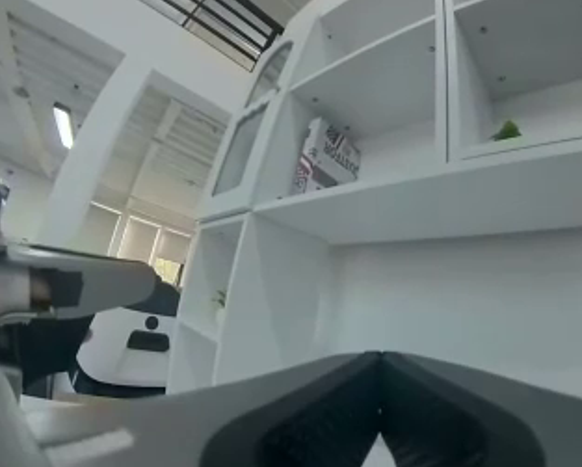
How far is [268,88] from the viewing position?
0.77 m

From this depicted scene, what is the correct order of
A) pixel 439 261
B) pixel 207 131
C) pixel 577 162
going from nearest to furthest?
pixel 577 162 → pixel 439 261 → pixel 207 131

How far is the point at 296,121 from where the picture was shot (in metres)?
0.66

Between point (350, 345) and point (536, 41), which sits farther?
point (350, 345)

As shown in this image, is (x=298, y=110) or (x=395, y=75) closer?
(x=395, y=75)

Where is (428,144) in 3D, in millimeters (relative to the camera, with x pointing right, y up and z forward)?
(306, 208, 568)

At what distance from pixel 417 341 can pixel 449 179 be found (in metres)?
0.36

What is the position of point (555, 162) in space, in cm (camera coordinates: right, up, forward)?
(24.6, 6.8, 18.4)

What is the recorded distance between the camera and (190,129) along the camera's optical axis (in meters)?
2.81

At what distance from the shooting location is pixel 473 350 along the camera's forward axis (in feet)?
1.31

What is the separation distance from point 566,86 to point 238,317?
0.79 m

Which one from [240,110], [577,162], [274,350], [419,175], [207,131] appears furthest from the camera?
[207,131]

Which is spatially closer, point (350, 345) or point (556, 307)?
point (556, 307)

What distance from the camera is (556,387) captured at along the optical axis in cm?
27.2

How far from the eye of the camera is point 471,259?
0.44 meters

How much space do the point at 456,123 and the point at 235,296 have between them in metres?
0.47

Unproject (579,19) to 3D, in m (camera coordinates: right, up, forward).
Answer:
(0.425, 0.352, 0.216)

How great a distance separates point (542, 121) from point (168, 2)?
3.46 meters

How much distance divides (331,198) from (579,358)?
0.46 m

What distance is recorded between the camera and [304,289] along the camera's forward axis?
0.65 metres

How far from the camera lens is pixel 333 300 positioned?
68.8cm

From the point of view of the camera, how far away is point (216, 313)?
699mm

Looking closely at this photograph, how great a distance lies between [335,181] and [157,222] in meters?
4.73
